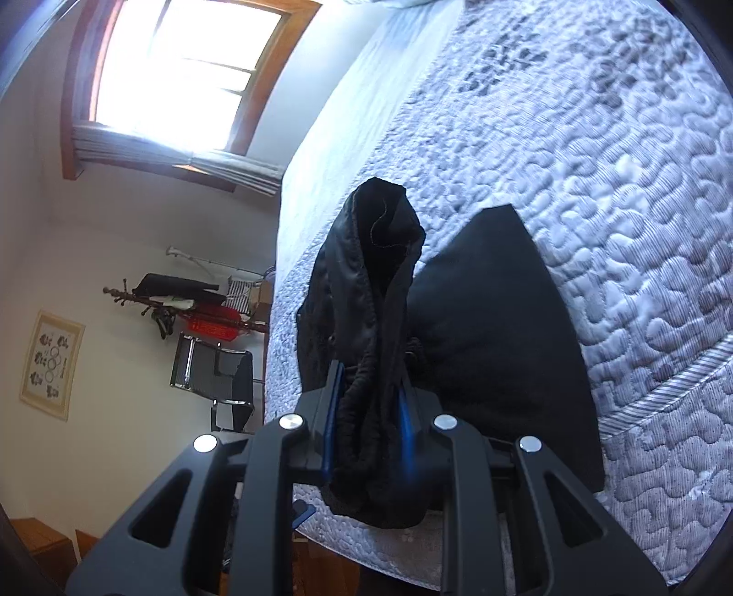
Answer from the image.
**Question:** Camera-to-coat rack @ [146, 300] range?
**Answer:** 1.76m

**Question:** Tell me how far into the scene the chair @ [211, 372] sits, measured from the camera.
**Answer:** 1.77m

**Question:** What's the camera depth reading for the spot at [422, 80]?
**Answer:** 0.45m

